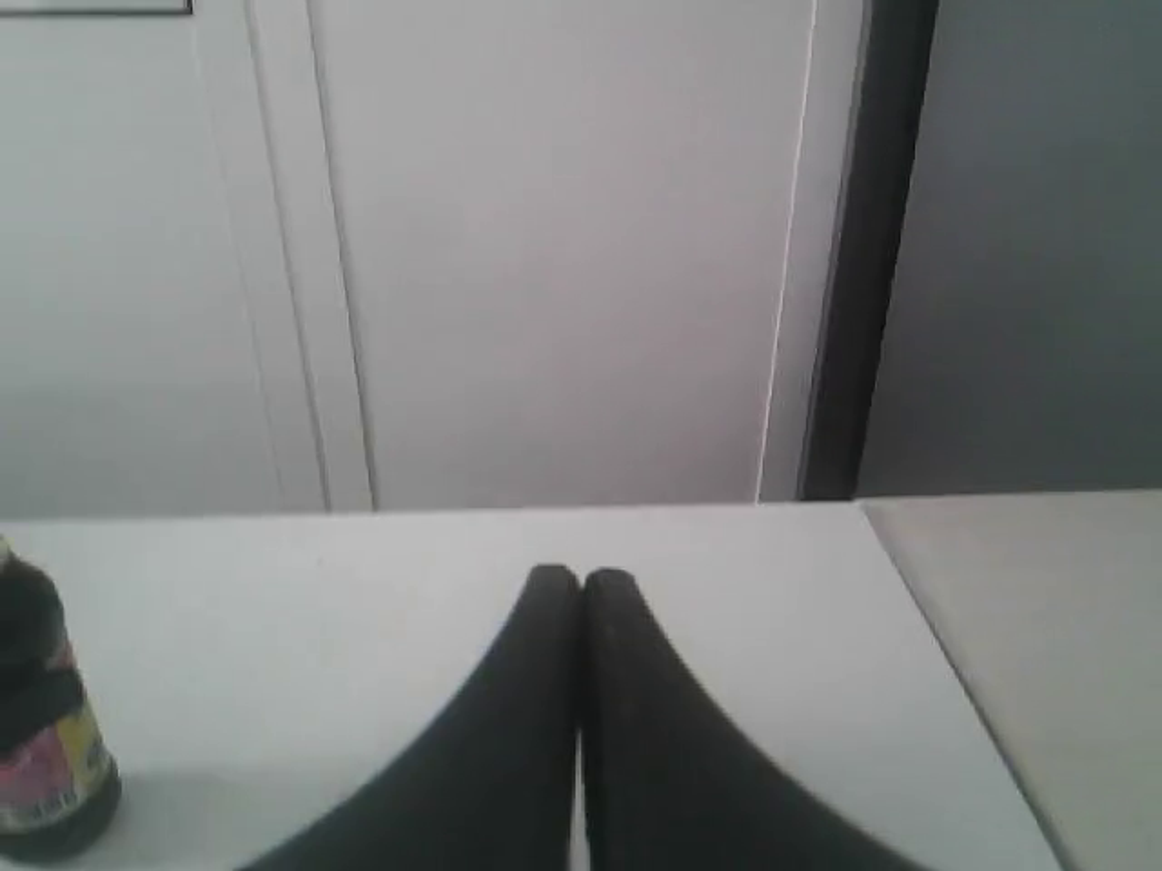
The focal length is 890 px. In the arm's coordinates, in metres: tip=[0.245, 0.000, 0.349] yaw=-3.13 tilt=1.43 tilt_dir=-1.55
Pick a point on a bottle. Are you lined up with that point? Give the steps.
Bottle: pixel (59, 770)
Spot straight below the gripper: below the picture
Offset right in the picture ≈ -0.262 m
Offset up in the picture ≈ 0.215 m
Picture right, in the arm's axes = (cos(yaw), sin(yaw)) = (cos(-3.13), sin(-3.13)) = (-1.000, -0.012)
Picture up, in the arm's axes = (-sin(yaw), cos(yaw)) = (0.012, -1.000)
Move = offset right × picture right + offset up × picture up = -0.262 × (-1.000, -0.012) + 0.215 × (0.012, -1.000) = (0.265, -0.212) m
Goal = tip + move = (0.245, 0.000) + (0.265, -0.212) = (0.510, -0.212) m
Distance to move = √(0.265² + (-0.212)²) = 0.339 m
Lined up (within 0.02 m)? 0.339 ≥ 0.02, so no
